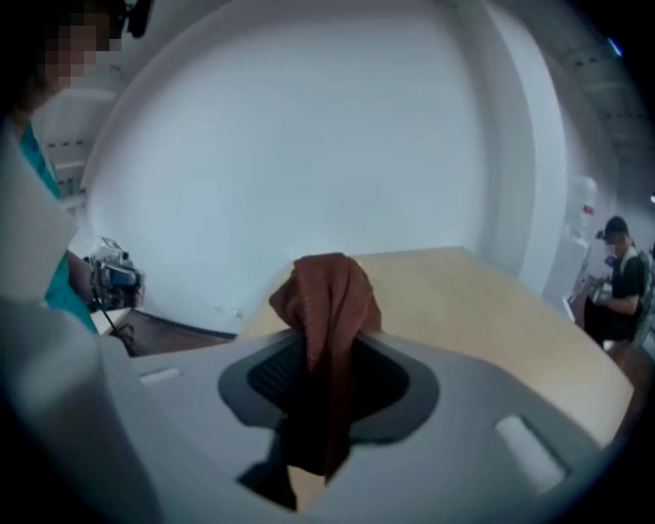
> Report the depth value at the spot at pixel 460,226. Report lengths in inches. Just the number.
27.5
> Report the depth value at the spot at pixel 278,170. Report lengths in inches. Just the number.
26.8
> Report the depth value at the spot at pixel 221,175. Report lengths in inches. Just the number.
27.6
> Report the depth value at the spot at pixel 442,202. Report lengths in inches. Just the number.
26.1
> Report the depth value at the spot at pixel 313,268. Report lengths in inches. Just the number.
4.2
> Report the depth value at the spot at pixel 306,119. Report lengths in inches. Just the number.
22.6
